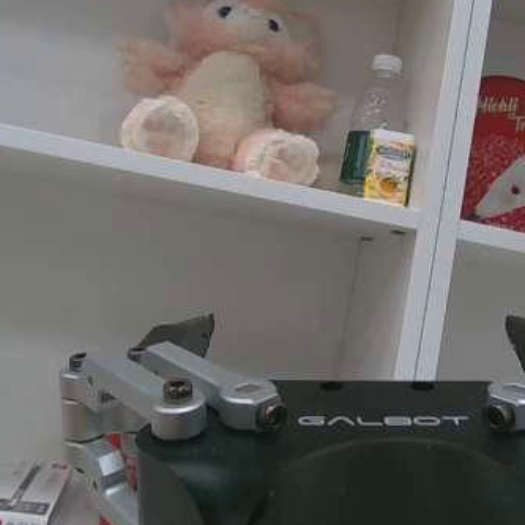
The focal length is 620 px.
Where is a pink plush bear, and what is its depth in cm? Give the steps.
Location: (232, 101)
Endpoints: (120, 49), (333, 94)
Span in pixels = sqrt((333 - 120)^2 + (94 - 49)^2) = 218 px
True span: about 23.8 cm
Depth = focal length * true span / span in pixels = 620 * 23.8 / 218 = 67.7 cm
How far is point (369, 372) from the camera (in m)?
0.627
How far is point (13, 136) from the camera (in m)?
0.509
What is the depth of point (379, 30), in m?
0.835
